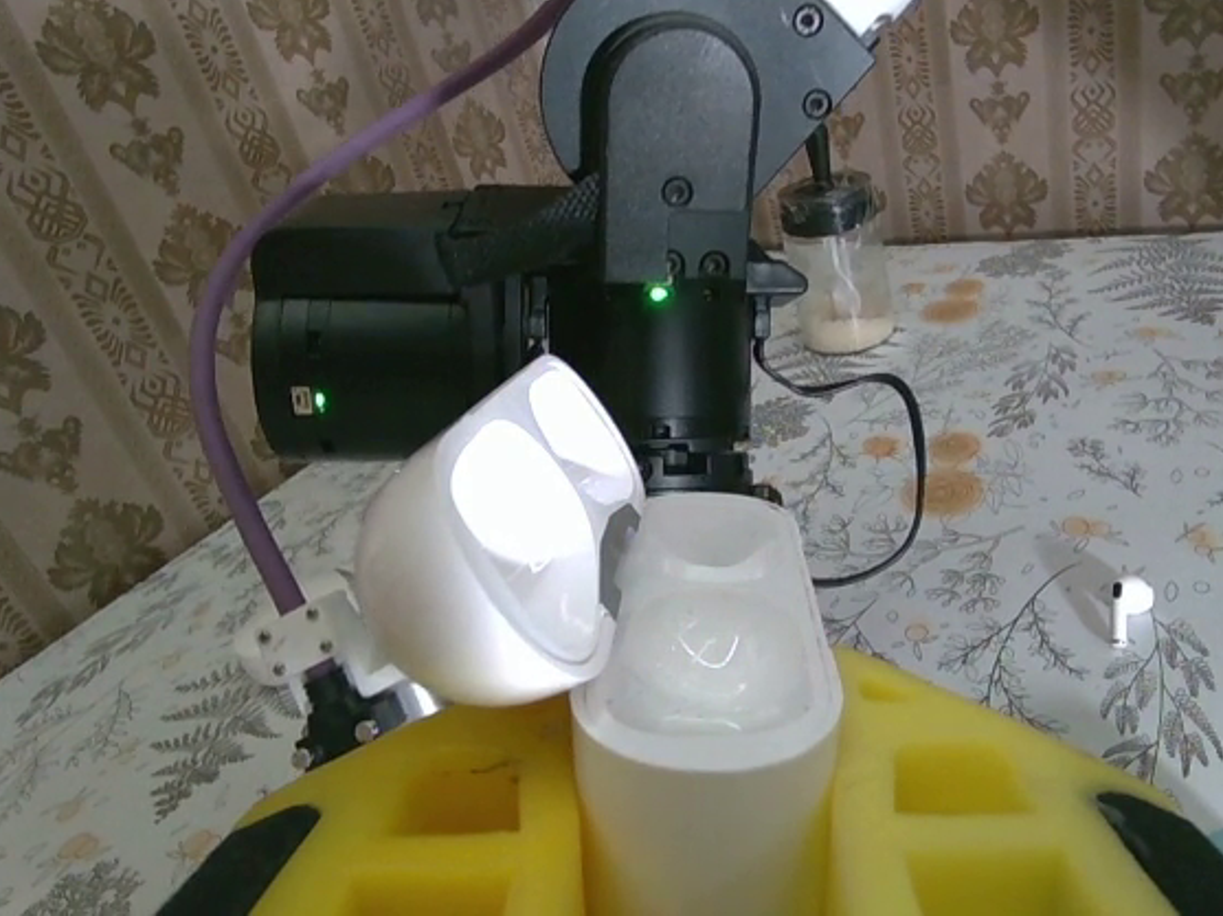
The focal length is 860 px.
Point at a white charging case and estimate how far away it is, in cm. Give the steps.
Pixel: (697, 662)
Edges: (456, 424), (814, 866)
Apparent size = √((814 - 456)² + (866 - 424)²) = 569 px
True size ≈ 4.3 cm
Distance = focal length · true size / apparent size = 860 · 4.3 / 569 = 6.5 cm
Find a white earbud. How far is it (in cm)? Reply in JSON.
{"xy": [1118, 602], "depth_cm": 31.9}
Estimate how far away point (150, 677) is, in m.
0.436
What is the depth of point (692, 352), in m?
0.216
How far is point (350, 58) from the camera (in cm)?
66.0
